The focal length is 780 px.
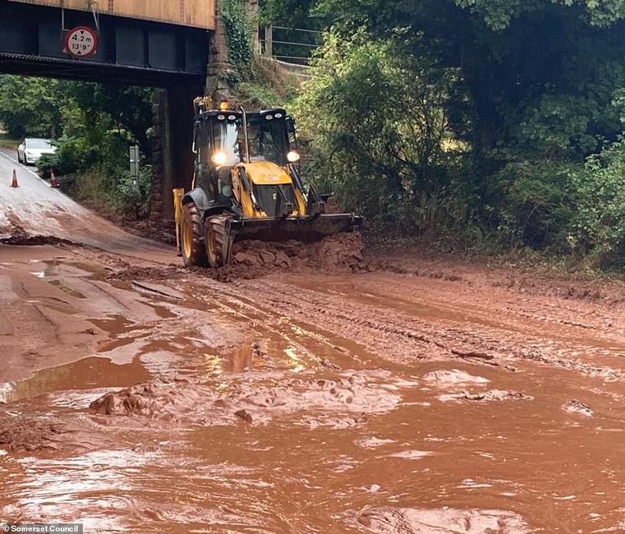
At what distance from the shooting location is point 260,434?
5508 mm

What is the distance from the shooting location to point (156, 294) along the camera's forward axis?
12094 mm

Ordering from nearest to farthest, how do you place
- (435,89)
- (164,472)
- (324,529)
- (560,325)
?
(324,529) < (164,472) < (560,325) < (435,89)

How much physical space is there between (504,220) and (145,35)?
10885 millimetres

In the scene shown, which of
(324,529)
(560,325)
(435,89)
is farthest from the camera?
(435,89)

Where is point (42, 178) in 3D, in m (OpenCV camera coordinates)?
(-12.65, -4.13, 36.47)

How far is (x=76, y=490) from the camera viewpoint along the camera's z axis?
173 inches

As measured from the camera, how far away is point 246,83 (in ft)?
75.6

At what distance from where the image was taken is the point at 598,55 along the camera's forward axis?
48.9 ft

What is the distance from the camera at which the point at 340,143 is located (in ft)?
61.9

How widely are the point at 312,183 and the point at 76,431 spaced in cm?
1505

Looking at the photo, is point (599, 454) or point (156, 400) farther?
point (156, 400)

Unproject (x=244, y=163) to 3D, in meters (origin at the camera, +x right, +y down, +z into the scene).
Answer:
(-1.28, -1.94, 14.63)

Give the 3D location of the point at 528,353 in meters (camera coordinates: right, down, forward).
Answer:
(2.20, 0.88, 7.93)

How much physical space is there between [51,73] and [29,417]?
18621 mm

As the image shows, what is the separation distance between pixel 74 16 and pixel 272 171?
26.9 feet

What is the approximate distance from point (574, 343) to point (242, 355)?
3.60 meters

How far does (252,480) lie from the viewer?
4.65 meters

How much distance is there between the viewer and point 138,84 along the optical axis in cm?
2355

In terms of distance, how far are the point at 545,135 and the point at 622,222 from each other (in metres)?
2.69

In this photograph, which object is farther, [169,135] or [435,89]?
[169,135]

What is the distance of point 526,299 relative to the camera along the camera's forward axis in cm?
1135

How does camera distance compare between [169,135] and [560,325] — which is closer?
[560,325]
